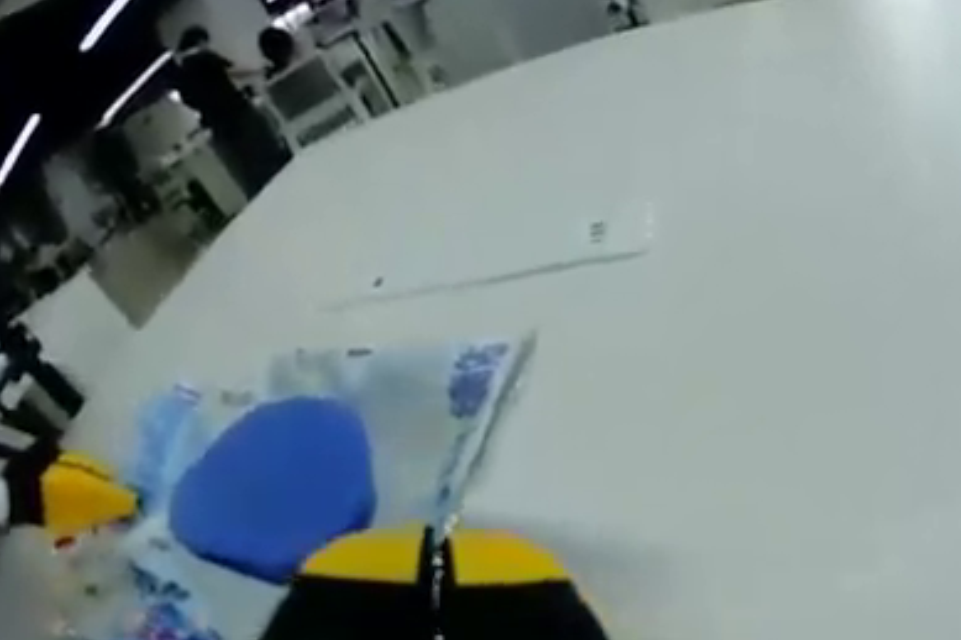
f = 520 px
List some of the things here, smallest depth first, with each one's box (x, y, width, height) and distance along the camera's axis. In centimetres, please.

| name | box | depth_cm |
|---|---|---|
| blue oval object | [170, 398, 206, 185] | 16.2 |
| white chair | [259, 54, 112, 97] | 265.6 |

